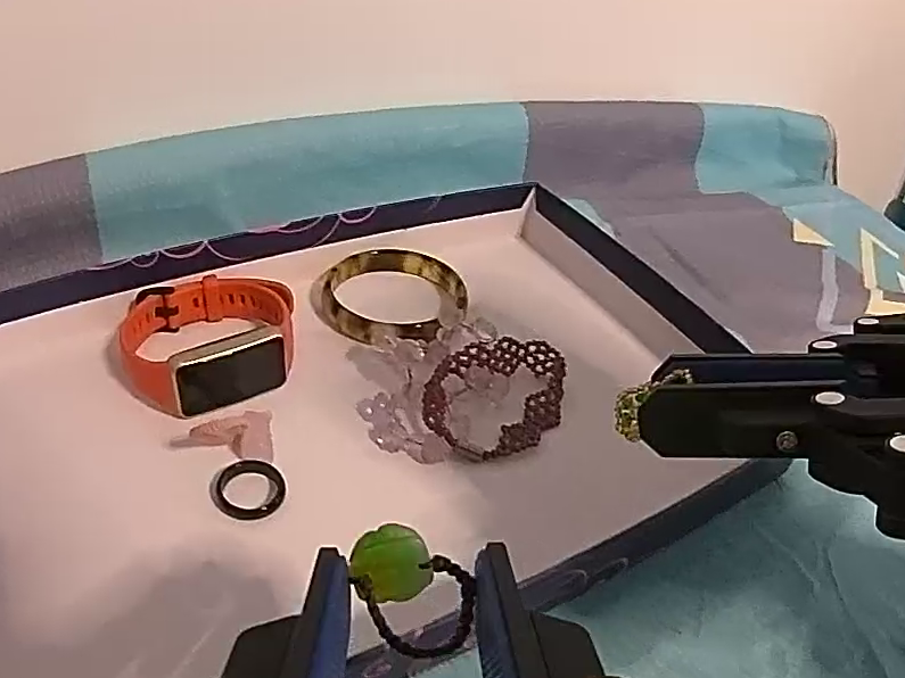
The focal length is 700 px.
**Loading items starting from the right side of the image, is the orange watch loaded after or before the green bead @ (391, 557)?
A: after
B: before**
A

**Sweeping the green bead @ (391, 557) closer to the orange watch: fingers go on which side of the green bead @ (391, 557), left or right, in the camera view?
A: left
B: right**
B

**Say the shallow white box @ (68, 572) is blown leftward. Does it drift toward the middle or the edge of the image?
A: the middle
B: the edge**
B

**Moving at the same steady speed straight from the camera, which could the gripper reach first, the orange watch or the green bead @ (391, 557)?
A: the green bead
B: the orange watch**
A

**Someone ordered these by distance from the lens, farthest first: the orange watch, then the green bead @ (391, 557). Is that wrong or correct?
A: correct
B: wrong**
A

